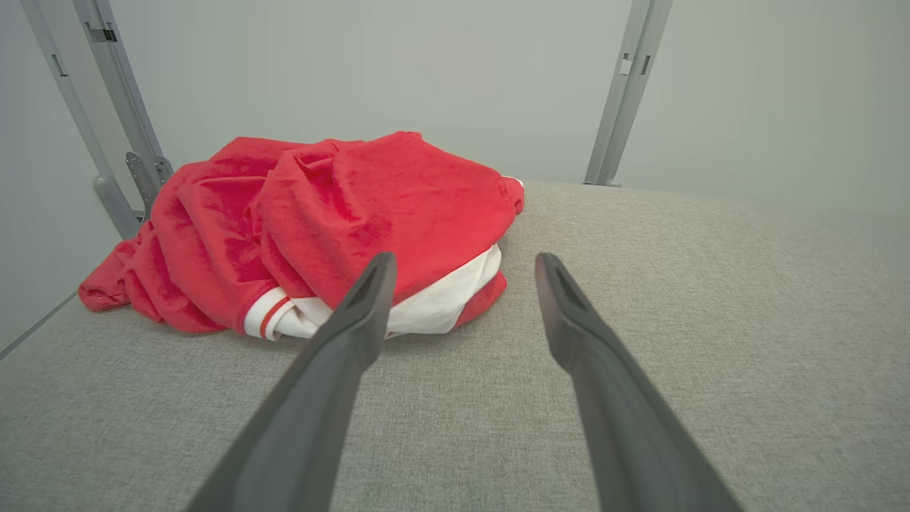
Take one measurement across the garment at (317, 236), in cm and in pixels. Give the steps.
Physical span ≈ 30.1 cm
Edge pixels: (120, 243), (505, 230)
Apparent span = sqrt((505 - 120)^2 + (243 - 230)^2) = 385 px
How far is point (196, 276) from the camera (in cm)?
21.4
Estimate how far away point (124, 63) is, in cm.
66.0
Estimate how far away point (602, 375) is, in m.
0.07
